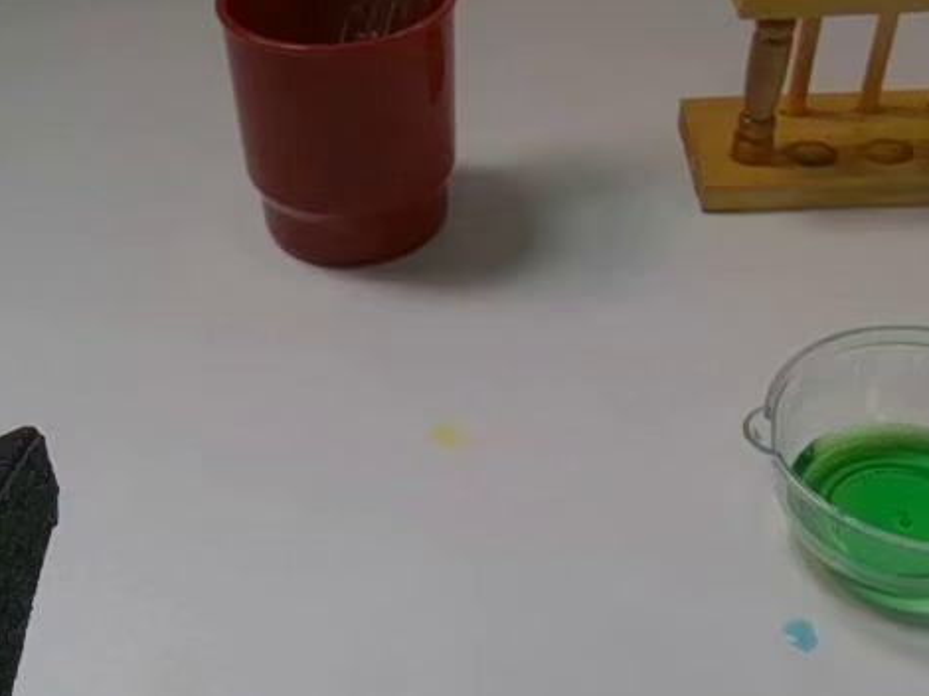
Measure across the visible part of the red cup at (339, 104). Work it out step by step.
Actual span ≈ 7.4 cm
Endpoints: (238, 104), (451, 104)
Apparent span = 451 − 238 = 213 px
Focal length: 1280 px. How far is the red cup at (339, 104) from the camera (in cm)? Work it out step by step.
Distance from the camera = focal length × actual span ÷ apparent span = 1280 × 7.4 ÷ 213 = 44.5 cm
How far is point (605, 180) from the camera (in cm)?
50.5
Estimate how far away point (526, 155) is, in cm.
51.7
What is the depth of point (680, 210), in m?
0.49
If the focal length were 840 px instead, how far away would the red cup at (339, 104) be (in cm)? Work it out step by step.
Distance from the camera = focal length × actual span ÷ apparent span = 840 × 7.4 ÷ 213 = 29.2 cm
